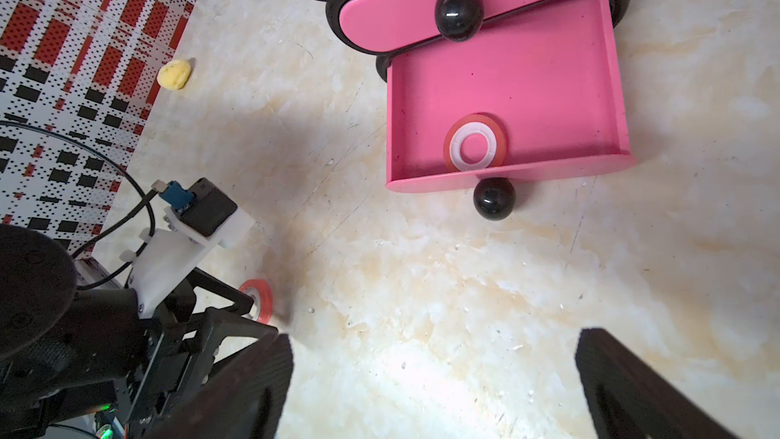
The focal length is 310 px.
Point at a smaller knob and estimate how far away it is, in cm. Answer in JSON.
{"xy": [456, 13], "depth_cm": 18.7}
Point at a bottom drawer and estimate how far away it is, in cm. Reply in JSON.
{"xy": [534, 73], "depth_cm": 25.7}
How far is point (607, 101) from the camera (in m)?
0.222
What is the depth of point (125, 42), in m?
0.572
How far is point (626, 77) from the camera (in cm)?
23.6
